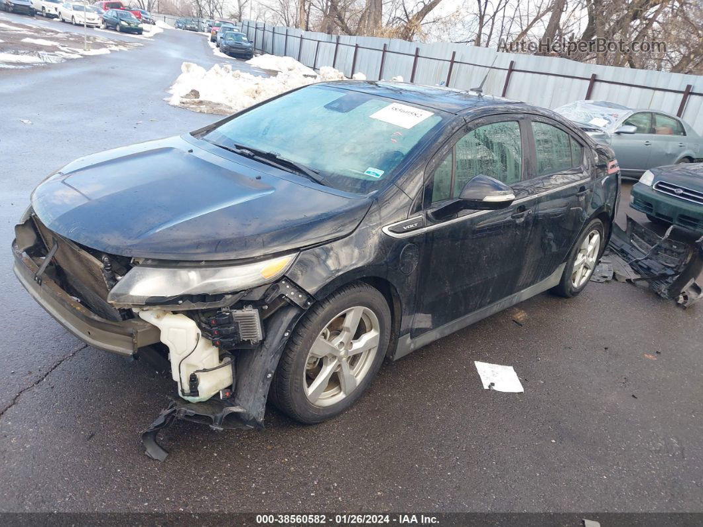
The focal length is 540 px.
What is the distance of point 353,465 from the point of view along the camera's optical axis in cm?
274

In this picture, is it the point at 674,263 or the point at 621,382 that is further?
the point at 674,263

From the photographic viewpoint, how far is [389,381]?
3.49 m

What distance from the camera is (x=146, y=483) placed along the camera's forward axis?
2.44m

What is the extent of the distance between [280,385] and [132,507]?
82 centimetres

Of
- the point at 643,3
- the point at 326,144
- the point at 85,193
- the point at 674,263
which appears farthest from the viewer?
the point at 643,3

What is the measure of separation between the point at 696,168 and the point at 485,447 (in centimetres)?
639

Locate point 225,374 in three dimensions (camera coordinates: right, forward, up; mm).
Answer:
(-592, 2539, -522)

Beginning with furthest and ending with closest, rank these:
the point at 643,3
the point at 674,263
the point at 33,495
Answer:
the point at 643,3
the point at 674,263
the point at 33,495

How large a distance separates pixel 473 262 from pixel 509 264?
488 millimetres

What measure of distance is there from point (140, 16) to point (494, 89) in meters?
47.2

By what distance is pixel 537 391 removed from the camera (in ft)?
11.9

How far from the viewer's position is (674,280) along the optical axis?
5.39m

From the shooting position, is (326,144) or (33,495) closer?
(33,495)

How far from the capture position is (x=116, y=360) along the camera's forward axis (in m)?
3.28

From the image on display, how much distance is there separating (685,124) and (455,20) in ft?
82.9

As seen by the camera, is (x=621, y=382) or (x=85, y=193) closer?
(x=85, y=193)

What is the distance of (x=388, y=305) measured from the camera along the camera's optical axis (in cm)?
314

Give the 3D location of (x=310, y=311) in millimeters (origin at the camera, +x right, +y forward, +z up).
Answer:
(-203, 2656, -234)

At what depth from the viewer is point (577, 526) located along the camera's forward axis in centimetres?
259

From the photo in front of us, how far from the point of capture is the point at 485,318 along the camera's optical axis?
4.36m

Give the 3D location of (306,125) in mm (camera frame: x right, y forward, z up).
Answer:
(-302, 3652, 931)

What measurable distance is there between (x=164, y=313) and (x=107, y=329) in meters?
0.28
